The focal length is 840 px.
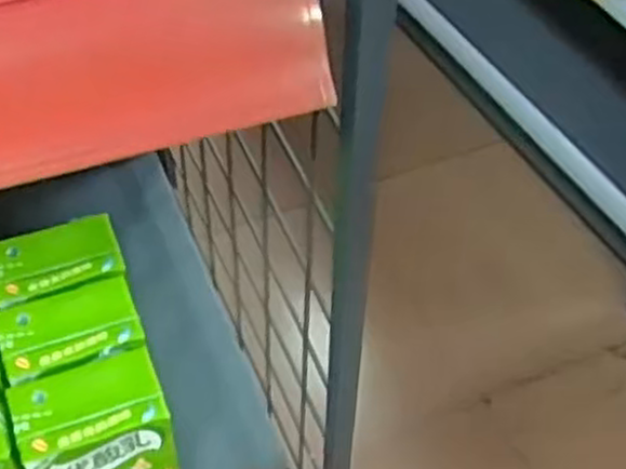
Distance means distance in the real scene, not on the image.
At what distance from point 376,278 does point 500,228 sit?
0.357 m

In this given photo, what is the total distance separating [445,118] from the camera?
1.893m

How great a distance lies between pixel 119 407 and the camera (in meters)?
0.356

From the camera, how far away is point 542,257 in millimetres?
1740

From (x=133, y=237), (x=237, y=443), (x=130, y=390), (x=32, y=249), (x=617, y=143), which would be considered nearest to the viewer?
(x=130, y=390)

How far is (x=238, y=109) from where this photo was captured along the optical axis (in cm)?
20.4

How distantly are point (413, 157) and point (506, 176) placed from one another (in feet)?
0.814

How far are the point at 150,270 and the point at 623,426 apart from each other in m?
1.080

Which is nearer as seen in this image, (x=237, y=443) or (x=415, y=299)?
(x=237, y=443)

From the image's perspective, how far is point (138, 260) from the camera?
539mm

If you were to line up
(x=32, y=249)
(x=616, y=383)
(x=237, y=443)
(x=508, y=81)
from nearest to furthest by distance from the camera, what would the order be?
(x=32, y=249)
(x=237, y=443)
(x=616, y=383)
(x=508, y=81)

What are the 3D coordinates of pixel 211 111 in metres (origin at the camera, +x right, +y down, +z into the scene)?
(-0.025, -0.030, 0.203)

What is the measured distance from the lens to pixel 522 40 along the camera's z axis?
171.2 centimetres

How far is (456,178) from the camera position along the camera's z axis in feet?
6.204

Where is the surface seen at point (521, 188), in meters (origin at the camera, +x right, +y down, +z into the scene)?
(0.435, -0.095, 1.772)

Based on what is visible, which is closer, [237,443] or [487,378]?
[237,443]

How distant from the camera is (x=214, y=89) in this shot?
20.3cm

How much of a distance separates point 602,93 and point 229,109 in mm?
1484

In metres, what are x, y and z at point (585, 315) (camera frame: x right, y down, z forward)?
(0.527, 0.157, 1.641)

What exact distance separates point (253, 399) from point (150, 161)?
208 millimetres

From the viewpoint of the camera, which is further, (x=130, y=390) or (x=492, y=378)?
(x=492, y=378)

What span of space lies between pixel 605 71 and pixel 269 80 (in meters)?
1.470

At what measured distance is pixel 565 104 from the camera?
64.44 inches
